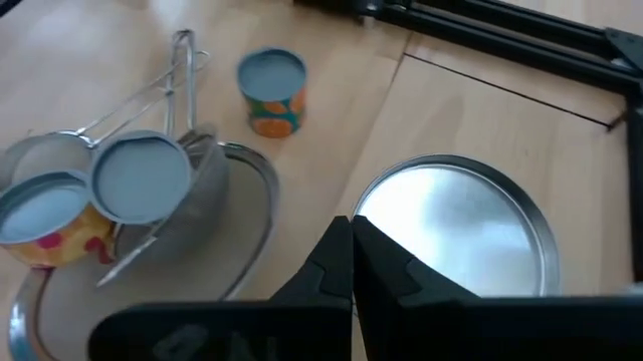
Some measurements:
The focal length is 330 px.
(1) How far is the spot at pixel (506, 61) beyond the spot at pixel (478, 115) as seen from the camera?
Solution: 9.0 centimeters
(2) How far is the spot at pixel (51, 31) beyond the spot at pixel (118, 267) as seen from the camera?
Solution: 19.4 centimeters
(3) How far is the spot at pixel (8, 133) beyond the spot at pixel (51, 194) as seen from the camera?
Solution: 8.3 centimeters
